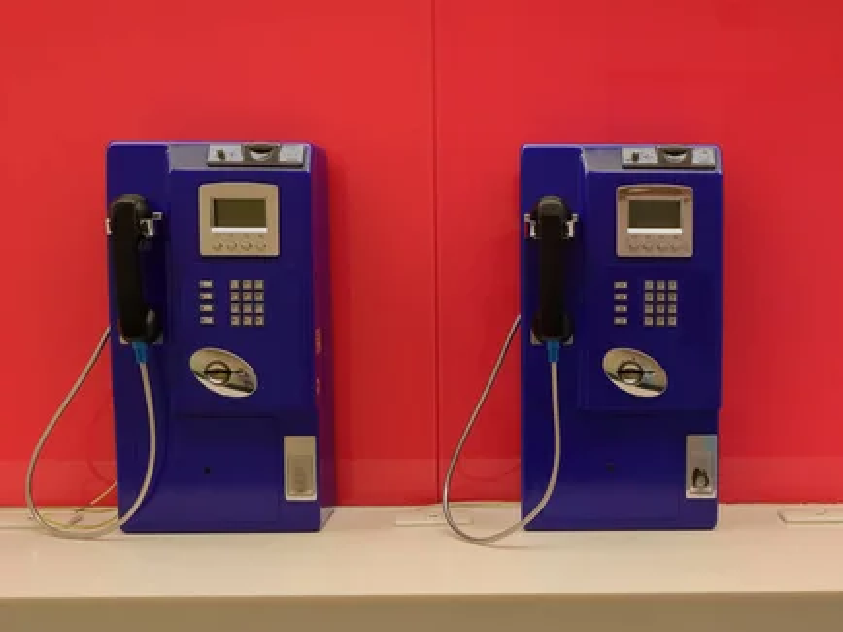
Query: how far away is the blue plastic casing at pixel <212, 314> from the camera in this shot
[m]
Result: around 2.22m
Query: Looking at this photo, what's the depth of the blue payphone at pixel <618, 339>? [m]
Result: around 2.24m
Query: Please tell me the depth of the black telephone handset at pixel <131, 267> as seen from the camera. [m]
Result: around 2.17m
Query: How far off is the silver trim at pixel <228, 234> from whoever took this picture? [m]
Result: around 2.20m
Query: how far away is the spot at pixel <787, 59> from the camera in this shot
[m]
Result: around 2.39m
